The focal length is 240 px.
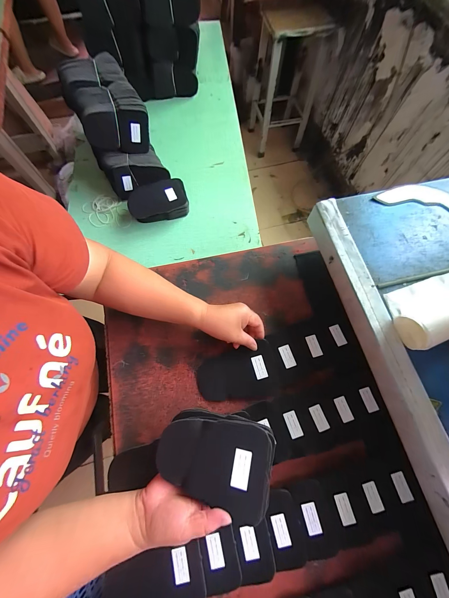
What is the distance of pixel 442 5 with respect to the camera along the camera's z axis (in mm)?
825

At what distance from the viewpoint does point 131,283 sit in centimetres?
39.0

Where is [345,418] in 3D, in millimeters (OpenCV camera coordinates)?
(213, 210, 416)

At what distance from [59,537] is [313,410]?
0.385 m

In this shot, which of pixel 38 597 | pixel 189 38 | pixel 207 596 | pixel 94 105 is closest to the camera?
pixel 38 597

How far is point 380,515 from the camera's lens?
1.219 ft

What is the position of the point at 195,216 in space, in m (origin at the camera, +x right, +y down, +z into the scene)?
(-0.081, -0.232, 0.667)

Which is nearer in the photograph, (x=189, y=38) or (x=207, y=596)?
(x=207, y=596)

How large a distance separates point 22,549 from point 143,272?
0.367 metres

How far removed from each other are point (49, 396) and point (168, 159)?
0.729 meters

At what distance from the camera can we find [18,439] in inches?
8.80

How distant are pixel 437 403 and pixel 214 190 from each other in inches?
26.65

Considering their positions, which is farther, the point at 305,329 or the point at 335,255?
the point at 305,329

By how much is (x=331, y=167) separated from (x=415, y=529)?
5.910 feet

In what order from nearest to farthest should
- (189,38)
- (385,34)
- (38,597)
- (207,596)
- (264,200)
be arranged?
(38,597)
(207,596)
(189,38)
(385,34)
(264,200)

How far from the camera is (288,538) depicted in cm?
35.7

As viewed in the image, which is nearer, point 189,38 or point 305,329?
point 305,329

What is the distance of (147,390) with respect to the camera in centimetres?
44.0

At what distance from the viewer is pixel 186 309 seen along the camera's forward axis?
0.406 metres

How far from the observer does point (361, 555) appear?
0.360 metres

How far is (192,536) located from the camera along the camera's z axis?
0.890ft

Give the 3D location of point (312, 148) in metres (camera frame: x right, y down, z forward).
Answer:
(0.615, -1.056, 1.658)

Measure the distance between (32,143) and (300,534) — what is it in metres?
2.179
